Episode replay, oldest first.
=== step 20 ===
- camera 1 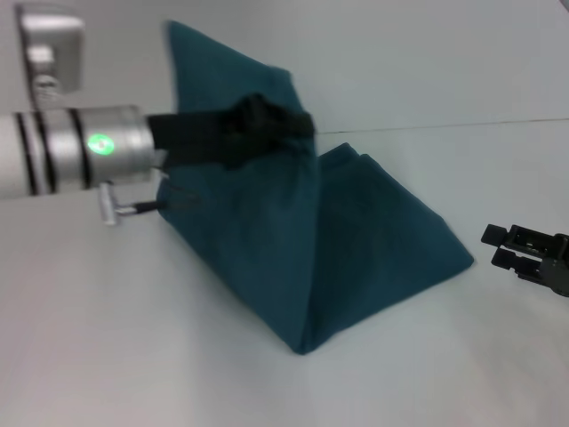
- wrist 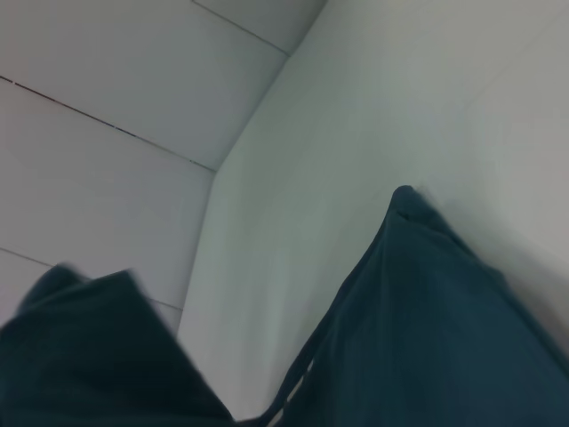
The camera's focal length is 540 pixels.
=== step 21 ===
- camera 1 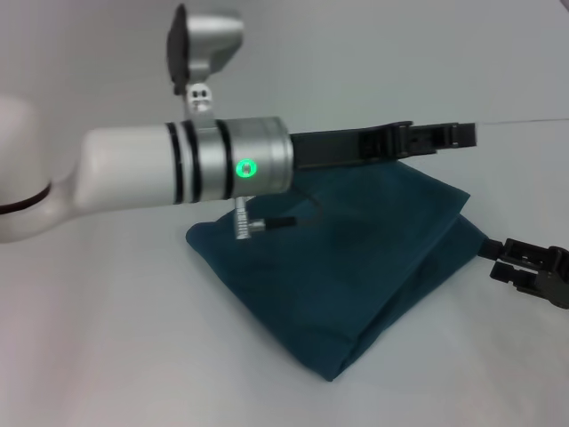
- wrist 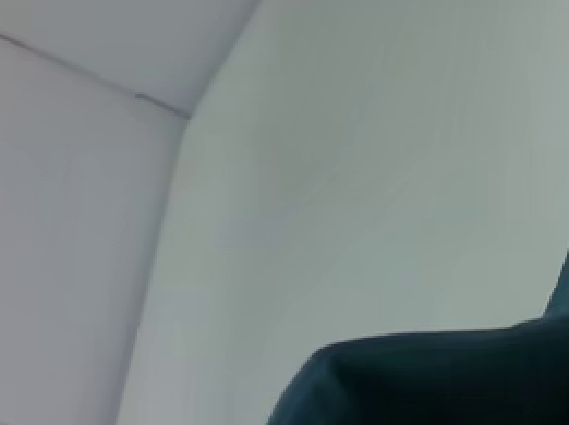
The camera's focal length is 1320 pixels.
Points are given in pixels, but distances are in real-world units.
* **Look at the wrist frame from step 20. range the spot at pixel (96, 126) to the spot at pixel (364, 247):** 88.1 centimetres
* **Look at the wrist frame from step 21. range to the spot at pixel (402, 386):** 32.6 centimetres
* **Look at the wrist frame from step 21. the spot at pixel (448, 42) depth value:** 67.6 centimetres
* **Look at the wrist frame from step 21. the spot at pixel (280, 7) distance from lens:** 111.1 centimetres
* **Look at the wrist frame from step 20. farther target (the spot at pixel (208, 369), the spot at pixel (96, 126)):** the spot at pixel (96, 126)
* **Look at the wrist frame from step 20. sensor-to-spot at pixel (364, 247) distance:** 47.9 centimetres
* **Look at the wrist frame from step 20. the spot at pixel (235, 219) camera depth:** 96.3 centimetres
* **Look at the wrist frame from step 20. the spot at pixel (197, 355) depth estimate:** 84.9 centimetres
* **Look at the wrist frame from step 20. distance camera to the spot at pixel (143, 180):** 118.5 centimetres
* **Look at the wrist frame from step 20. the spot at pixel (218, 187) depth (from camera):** 123.6 centimetres
